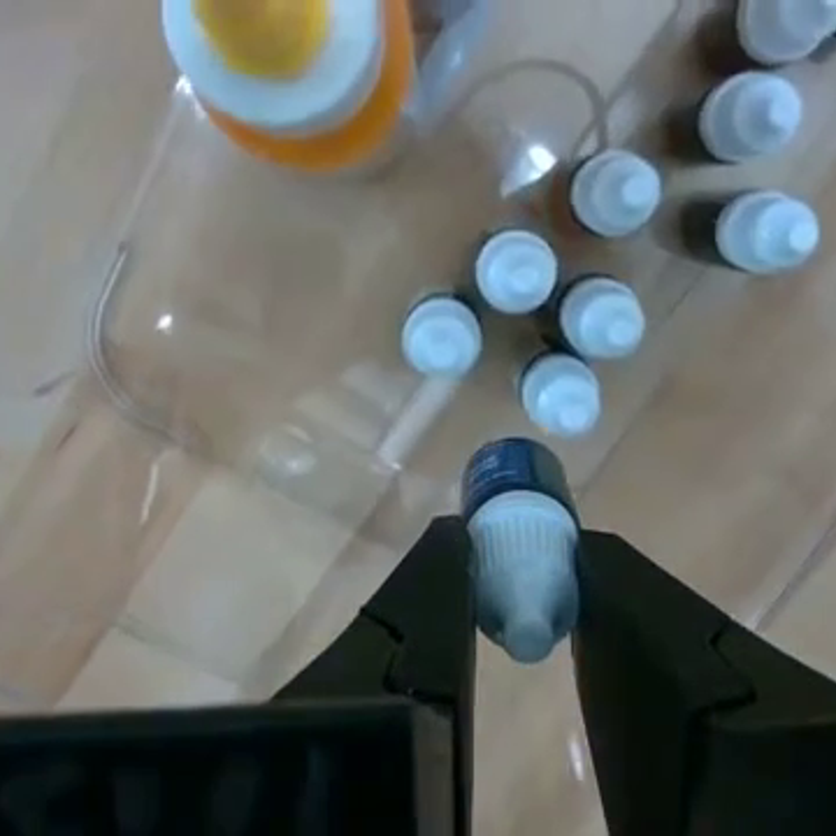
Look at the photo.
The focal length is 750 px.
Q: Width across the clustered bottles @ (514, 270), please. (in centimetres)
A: about 1.8 centimetres
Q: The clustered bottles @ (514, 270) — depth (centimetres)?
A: about 16.0 centimetres
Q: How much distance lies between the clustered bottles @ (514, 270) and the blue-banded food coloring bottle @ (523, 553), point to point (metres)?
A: about 0.080 metres
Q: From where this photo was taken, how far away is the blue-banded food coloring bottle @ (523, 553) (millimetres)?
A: about 97 millimetres
